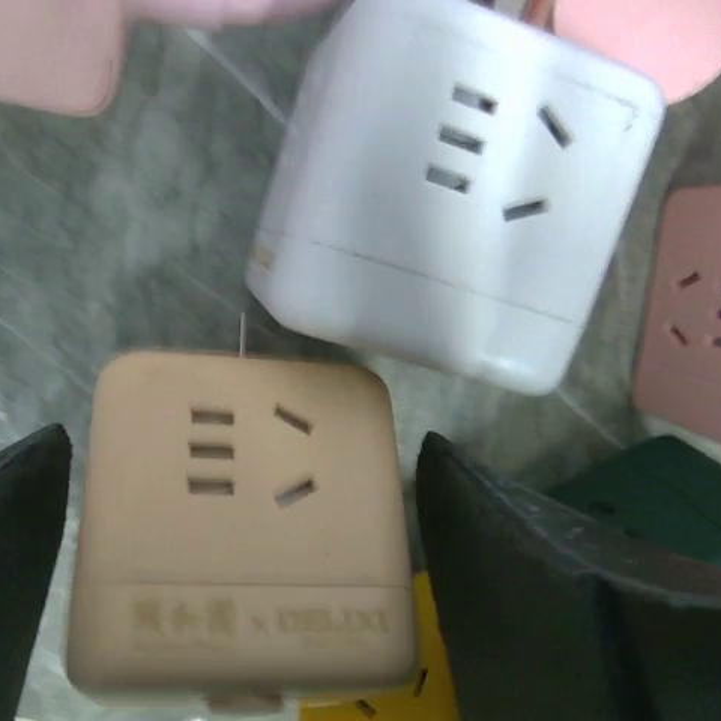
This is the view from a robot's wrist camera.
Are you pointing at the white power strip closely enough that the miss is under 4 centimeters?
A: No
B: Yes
A
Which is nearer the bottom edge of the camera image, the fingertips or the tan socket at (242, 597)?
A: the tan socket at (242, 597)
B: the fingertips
A
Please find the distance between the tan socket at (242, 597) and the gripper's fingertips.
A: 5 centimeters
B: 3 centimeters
A
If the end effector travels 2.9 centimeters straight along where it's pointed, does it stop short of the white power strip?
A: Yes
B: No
B
